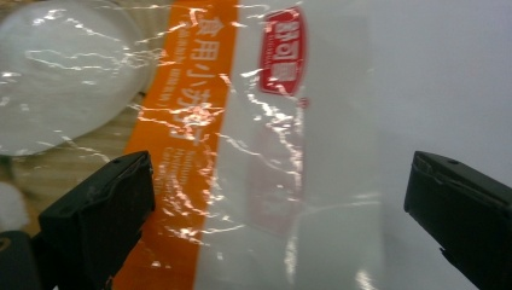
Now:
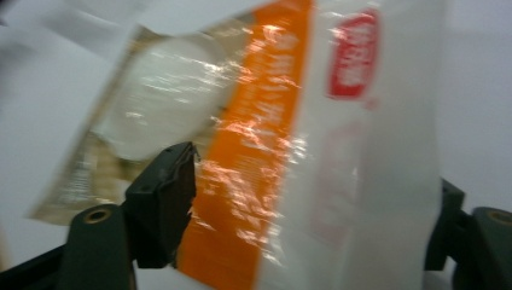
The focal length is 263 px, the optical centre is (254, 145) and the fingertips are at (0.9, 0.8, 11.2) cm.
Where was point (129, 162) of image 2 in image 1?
[11, 159]
